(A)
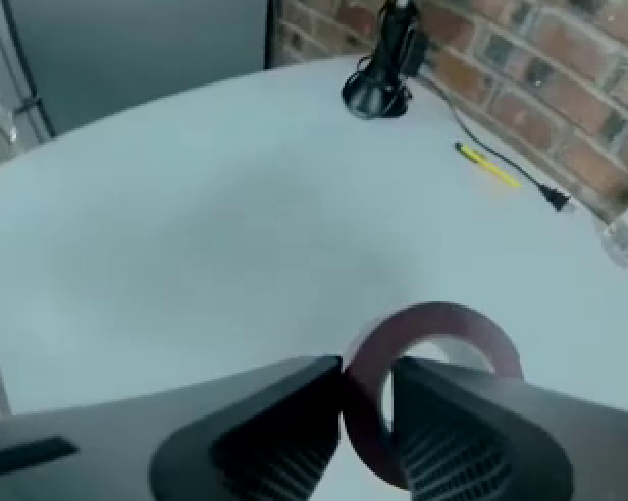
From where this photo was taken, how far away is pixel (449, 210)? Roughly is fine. 12 inches
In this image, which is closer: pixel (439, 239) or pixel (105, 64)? pixel (439, 239)
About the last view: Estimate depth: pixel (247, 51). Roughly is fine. 25 inches
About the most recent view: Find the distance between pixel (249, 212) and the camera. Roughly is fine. 11 inches
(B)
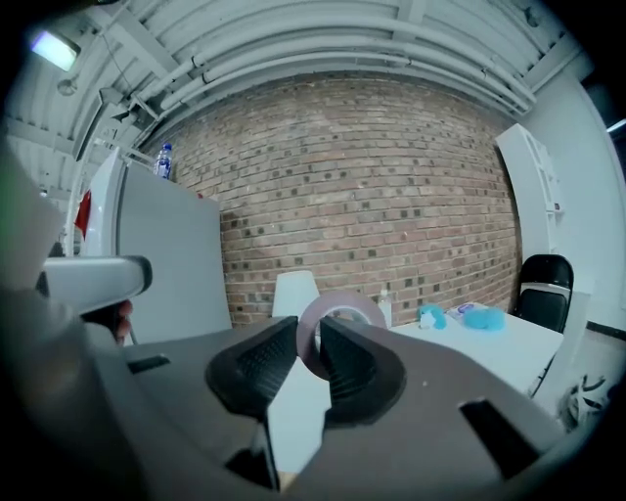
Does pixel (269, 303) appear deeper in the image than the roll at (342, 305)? yes
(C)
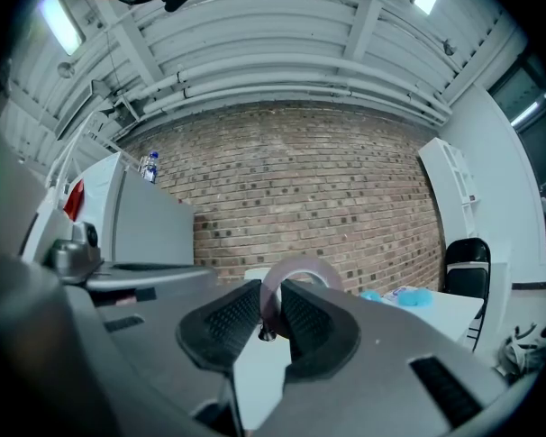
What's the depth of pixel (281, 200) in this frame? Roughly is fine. 34 inches
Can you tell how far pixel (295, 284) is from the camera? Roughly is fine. 4 inches
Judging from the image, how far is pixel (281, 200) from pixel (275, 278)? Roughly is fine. 30 inches
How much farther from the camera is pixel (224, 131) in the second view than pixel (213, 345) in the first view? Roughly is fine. 23 inches
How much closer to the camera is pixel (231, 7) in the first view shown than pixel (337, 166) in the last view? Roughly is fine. 15 inches
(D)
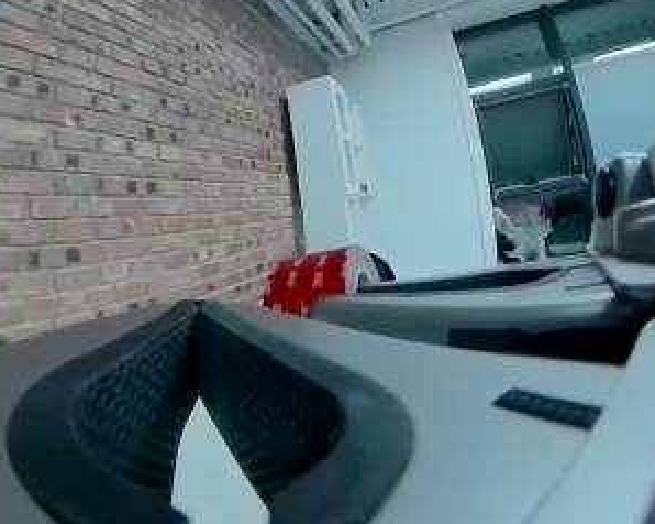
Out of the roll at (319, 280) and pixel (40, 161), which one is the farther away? pixel (40, 161)
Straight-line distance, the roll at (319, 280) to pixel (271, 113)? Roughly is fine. 69 inches
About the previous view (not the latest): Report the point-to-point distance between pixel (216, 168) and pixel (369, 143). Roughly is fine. 52 inches
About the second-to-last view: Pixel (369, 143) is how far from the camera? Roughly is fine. 38 inches
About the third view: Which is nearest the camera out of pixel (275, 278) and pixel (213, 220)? pixel (275, 278)
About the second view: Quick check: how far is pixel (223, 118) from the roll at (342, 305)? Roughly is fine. 55 inches
